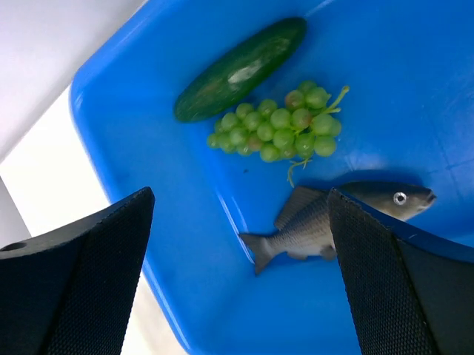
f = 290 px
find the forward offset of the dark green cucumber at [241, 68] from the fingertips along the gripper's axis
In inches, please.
6.6 inches
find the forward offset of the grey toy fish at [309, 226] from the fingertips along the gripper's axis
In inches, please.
2.2 inches
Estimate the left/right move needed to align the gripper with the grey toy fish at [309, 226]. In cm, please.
7.6 centimetres to the right
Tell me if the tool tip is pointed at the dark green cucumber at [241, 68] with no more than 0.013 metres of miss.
no
